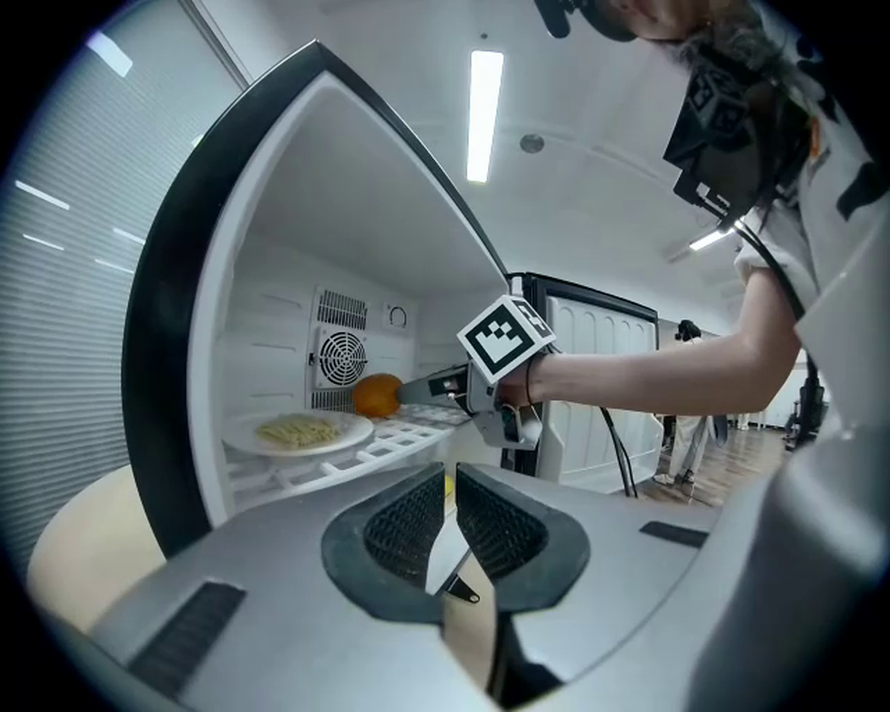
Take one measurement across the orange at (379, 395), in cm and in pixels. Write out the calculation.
Actual size ≈ 6.3 cm
Endpoints: (352, 394), (398, 397)
Size in the image = √((398 - 352)² + (397 - 394)²) = 46 px
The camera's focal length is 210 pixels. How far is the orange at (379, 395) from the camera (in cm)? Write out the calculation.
Depth = focal length × actual size / size in the image = 210 × 6.3 / 46 = 28.8 cm
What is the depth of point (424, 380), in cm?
24.9
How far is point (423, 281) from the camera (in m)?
0.343
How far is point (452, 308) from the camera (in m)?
0.407
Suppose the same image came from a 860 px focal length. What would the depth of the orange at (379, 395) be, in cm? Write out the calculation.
Depth = focal length × actual size / size in the image = 860 × 6.3 / 46 = 117.8 cm
